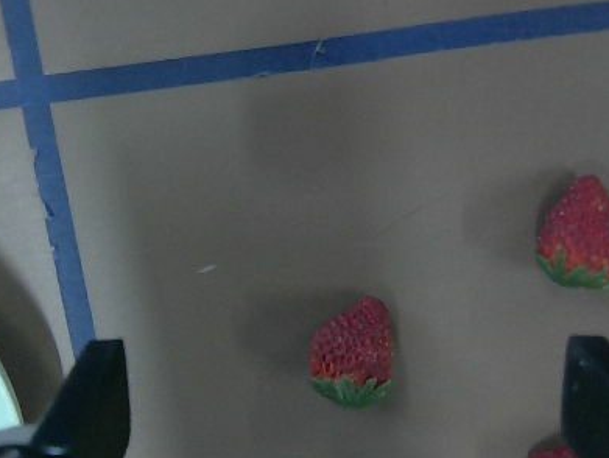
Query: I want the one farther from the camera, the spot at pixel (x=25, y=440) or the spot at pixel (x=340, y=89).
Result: the spot at pixel (x=340, y=89)
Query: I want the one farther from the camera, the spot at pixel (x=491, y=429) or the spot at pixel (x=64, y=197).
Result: the spot at pixel (x=491, y=429)
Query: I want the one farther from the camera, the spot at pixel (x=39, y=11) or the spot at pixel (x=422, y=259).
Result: the spot at pixel (x=422, y=259)
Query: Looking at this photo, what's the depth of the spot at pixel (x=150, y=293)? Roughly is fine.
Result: 0.27 metres
